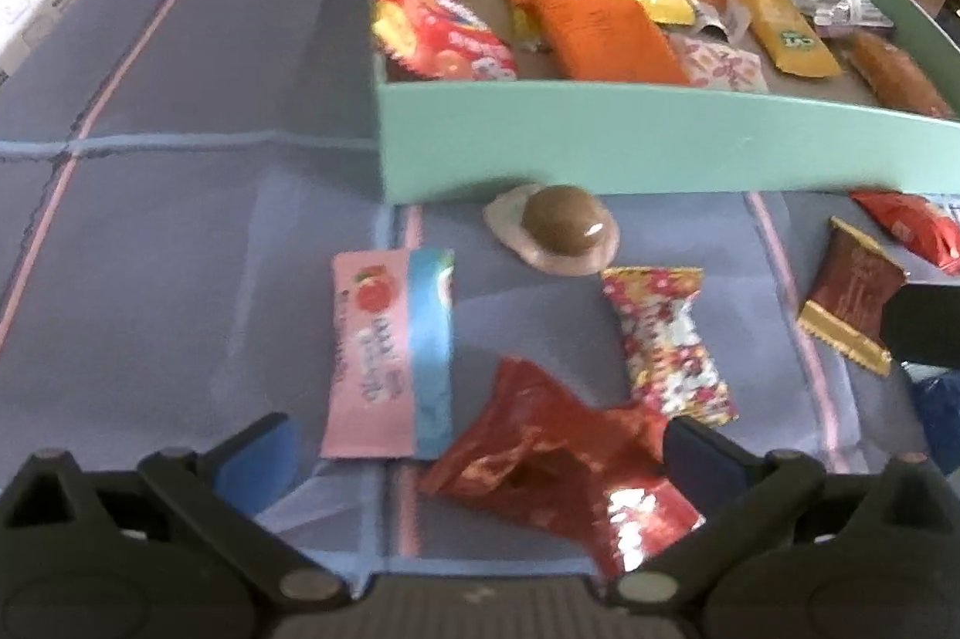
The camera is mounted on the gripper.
- Of the small wrapper at [842, 312] and the crinkly red wrapper at [541, 451], which sits deeper in the scene?
A) the small wrapper
B) the crinkly red wrapper
- A) the small wrapper
- Which lies at the greater depth: the red packet at [915, 221] or the mint green box at [452, 138]?
A) the mint green box
B) the red packet
- B) the red packet
- How wide is the small round brown candy at [563, 218] from the gripper's point of view?
A) 15.6 cm
B) 9.1 cm
C) 5.3 cm
D) 3.1 cm
- D) 3.1 cm
